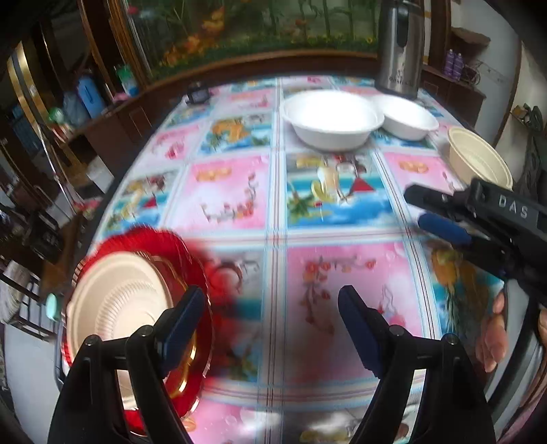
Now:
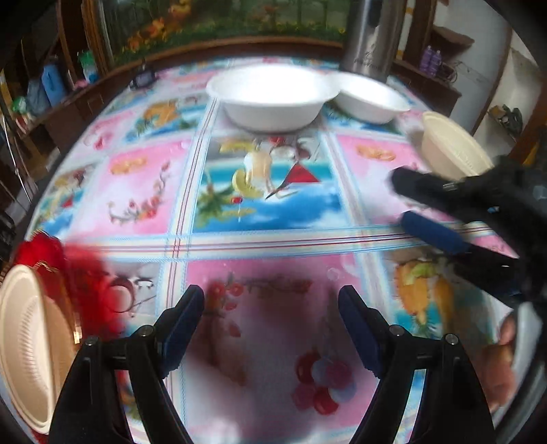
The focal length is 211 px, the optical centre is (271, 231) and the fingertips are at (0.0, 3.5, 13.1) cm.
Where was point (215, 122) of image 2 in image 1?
[285, 140]
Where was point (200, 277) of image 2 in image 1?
[299, 260]
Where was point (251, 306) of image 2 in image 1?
[336, 277]
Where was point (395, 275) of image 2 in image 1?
[431, 258]
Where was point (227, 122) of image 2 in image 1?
[296, 141]
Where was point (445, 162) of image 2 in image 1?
[467, 171]
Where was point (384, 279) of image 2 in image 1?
[424, 261]
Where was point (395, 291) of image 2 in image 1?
[432, 269]
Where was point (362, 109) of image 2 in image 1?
[401, 130]
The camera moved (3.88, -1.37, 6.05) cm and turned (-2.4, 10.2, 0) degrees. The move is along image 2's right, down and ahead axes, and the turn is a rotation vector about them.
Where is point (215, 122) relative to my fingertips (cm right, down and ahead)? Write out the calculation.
In image 1: (285, 140)
Lens distortion: too large to triangulate
Depth by eye ≈ 23.4 cm
Right of the camera ≈ -7.1 cm
Down from the camera ≈ -13.8 cm
Offset = (right, down, depth) − fingertips = (-7.1, -13.8, 23.4) − (0.0, 3.5, 13.1) = (-7.1, -17.3, 10.3) cm
Between the fingers? no
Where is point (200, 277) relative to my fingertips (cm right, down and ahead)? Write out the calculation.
In image 1: (299, 260)
Lens distortion: too large to triangulate
Depth by eye ≈ 13.6 cm
Right of the camera ≈ -4.8 cm
Down from the camera ≈ 3.2 cm
Offset = (right, down, depth) − fingertips = (-4.8, 3.2, 13.6) − (0.0, 3.5, 13.1) = (-4.8, -0.3, 0.5) cm
Between the fingers? maybe
